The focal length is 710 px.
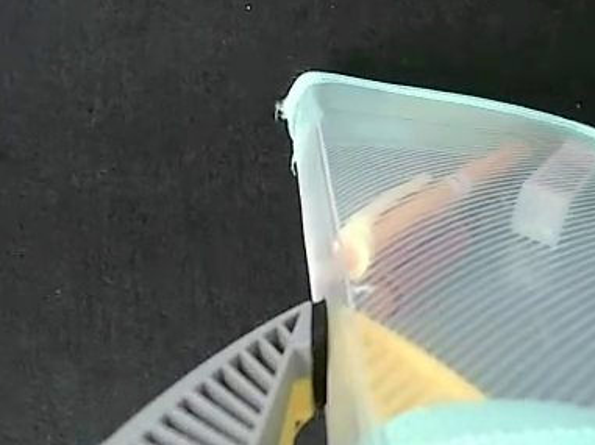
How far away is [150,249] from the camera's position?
0.980 ft

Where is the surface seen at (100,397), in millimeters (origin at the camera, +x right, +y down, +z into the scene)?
(-81, 72, 303)

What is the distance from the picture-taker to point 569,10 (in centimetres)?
27.9

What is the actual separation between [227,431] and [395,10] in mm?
222

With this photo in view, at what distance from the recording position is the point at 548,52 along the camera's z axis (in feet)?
0.919

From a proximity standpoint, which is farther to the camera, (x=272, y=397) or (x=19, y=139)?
(x=19, y=139)

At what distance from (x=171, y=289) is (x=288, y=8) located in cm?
12.5

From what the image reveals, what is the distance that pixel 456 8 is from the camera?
0.283 meters

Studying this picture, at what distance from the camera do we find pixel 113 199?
299 millimetres

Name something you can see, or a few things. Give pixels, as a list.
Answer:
- orange pen [422,197]
- small white block [550,197]

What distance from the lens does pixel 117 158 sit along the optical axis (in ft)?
0.979

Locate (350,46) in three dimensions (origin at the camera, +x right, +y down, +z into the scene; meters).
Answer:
(0.022, -0.072, 0.287)

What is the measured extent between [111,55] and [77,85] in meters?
0.019

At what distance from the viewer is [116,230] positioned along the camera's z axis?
30.0 centimetres

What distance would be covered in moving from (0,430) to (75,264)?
7.6 cm

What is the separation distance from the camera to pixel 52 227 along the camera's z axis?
30.2 cm

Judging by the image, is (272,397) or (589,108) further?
(589,108)
